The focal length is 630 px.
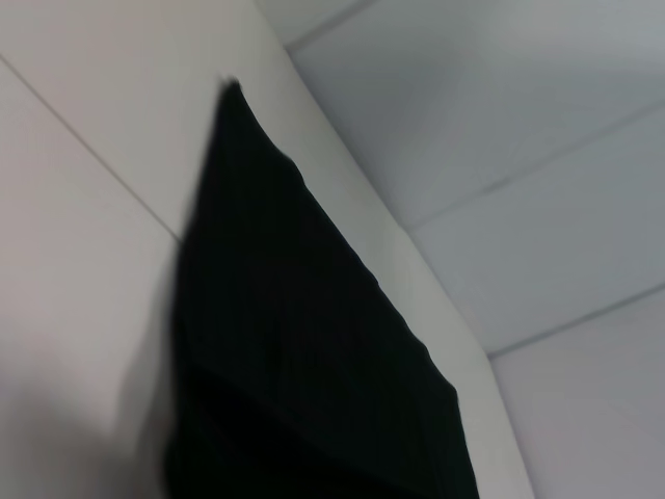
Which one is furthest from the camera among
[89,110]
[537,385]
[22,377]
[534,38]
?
[537,385]

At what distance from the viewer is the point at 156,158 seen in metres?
0.406

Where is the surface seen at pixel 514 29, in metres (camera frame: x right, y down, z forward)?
(0.262, -0.310, 0.883)

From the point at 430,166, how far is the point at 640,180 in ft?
1.127

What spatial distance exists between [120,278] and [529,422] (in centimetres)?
97.9

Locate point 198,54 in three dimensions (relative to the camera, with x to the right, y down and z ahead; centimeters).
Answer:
(-11.3, -17.8, 56.9)

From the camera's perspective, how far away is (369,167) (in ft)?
3.285

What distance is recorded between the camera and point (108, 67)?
0.407 m

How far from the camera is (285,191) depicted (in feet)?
1.929

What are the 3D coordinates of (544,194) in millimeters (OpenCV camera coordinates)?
(360, -96, 1043)

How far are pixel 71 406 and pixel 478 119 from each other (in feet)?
2.714

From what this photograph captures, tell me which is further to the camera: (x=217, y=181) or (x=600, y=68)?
(x=600, y=68)

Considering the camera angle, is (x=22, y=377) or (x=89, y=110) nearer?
(x=22, y=377)

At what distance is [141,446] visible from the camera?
0.275m

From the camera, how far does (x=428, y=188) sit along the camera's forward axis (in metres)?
1.028

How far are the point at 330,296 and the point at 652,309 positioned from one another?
814 mm

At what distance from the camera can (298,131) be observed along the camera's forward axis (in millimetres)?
755

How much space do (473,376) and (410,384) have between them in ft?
1.301

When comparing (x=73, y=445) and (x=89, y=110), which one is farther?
(x=89, y=110)

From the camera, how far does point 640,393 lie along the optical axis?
1.057m

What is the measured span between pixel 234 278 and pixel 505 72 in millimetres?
653

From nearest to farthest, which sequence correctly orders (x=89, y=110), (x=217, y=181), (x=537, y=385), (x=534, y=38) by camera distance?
(x=89, y=110) < (x=217, y=181) < (x=534, y=38) < (x=537, y=385)

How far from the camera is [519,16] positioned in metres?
0.872
